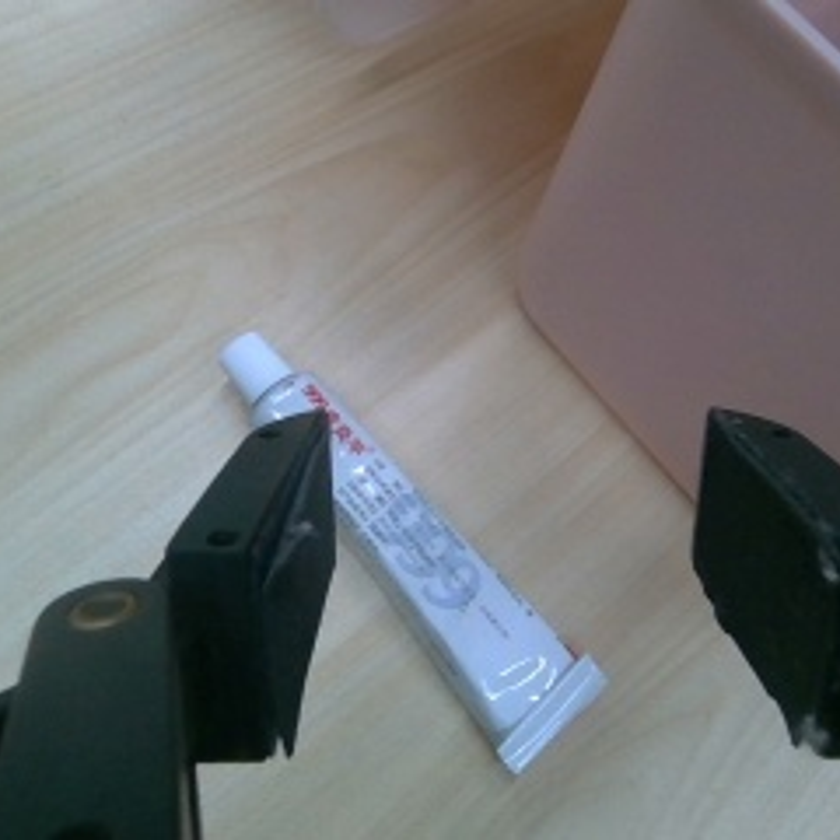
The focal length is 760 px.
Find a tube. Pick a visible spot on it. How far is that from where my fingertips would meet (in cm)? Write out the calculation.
Where the fingertips would meet: pixel (509, 470), depth ~ 11.4 cm
Tube: pixel (421, 561), depth ~ 18.7 cm
Forward = object depth - fingertip depth = 18.7 - 11.4 = 7.3 cm
Right of the fingertips ~ -1.5 cm
Down from the fingertips ~ 2.7 cm
Distance = sqrt(forward**2 + right**2 + down**2) = sqrt(7.3**2 + (-1.5)**2 + 2.7**2) = 7.9 cm
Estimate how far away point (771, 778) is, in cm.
20.0
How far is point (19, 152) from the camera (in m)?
0.216
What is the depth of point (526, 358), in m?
0.225
